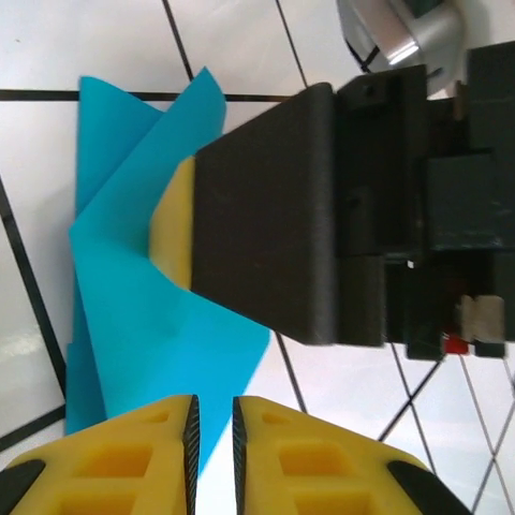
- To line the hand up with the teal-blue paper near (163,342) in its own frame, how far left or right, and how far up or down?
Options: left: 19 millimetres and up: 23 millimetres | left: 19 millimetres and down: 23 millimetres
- left: 19 millimetres and down: 23 millimetres
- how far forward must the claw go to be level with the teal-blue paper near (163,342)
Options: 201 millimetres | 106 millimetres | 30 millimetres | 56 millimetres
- 56 millimetres
